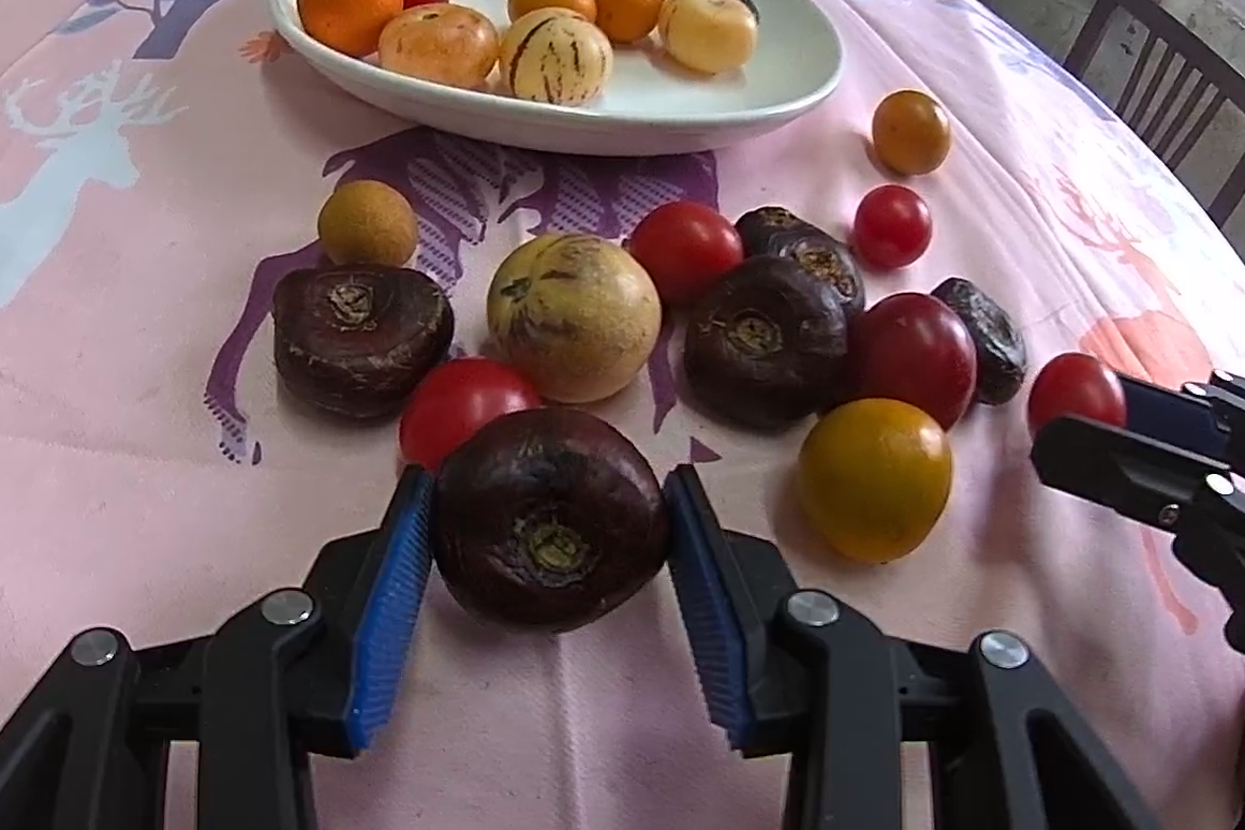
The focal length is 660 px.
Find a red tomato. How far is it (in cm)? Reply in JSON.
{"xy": [467, 404], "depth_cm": 13.1}
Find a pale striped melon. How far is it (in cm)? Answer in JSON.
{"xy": [574, 319], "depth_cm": 13.8}
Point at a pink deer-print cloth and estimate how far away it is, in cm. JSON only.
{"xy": [21, 474], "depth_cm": 12.2}
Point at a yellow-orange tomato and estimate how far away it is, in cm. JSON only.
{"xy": [874, 479], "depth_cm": 12.2}
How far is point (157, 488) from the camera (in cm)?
13.0
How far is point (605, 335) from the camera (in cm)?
13.9
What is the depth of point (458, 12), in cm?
21.6
